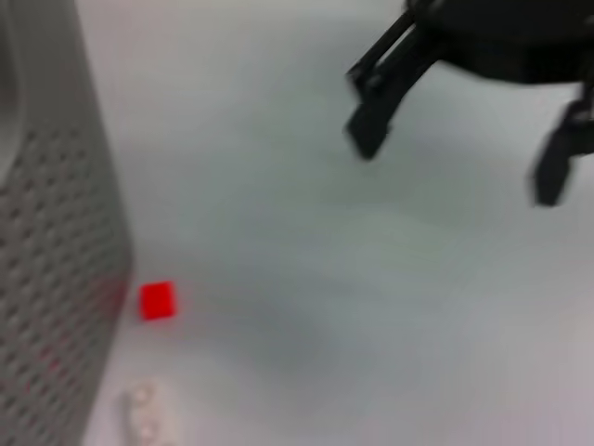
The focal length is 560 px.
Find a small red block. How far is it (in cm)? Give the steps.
Position in the image: (158, 296)
Edges: (140, 303), (176, 298)
Apparent size = sqrt((176 - 140)^2 + (303 - 298)^2) = 36 px
Real size: about 1.7 cm
Depth = focal length * real size / apparent size = 560 * 1.7 / 36 = 26.4 cm
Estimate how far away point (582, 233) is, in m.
0.336
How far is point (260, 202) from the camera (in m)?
0.334
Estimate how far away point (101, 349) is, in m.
0.249
